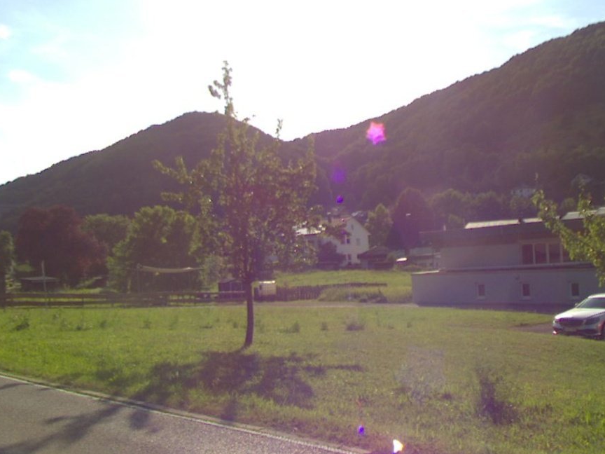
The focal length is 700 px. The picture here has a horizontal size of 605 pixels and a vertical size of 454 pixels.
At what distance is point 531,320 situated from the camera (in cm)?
3048

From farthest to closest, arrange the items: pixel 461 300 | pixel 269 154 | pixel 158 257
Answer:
pixel 158 257, pixel 461 300, pixel 269 154

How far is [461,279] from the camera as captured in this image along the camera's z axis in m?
43.7

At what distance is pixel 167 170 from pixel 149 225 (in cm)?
5483

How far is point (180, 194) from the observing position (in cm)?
1794

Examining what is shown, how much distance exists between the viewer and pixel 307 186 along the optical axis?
59.0 ft

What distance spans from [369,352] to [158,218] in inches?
2244

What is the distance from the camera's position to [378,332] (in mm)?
22652

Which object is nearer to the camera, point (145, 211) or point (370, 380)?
point (370, 380)

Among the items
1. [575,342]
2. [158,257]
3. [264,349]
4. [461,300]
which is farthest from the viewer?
[158,257]

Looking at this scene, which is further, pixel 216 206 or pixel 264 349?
pixel 216 206

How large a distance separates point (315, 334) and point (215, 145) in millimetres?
7698

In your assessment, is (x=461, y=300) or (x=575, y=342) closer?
(x=575, y=342)

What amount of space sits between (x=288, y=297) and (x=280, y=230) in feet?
126

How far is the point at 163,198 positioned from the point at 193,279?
52.8 m

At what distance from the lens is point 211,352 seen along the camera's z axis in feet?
50.6

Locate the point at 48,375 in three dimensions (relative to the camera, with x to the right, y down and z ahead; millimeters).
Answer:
(-3616, 2064, 10112)

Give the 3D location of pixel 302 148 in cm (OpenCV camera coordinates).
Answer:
(1, -186, 1705)

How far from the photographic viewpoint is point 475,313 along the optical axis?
34980 mm

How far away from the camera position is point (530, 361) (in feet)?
51.9

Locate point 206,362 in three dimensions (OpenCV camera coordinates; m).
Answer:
(-1.85, 2.56, 13.53)

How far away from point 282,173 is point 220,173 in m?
1.75

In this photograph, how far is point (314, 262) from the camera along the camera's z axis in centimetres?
1949
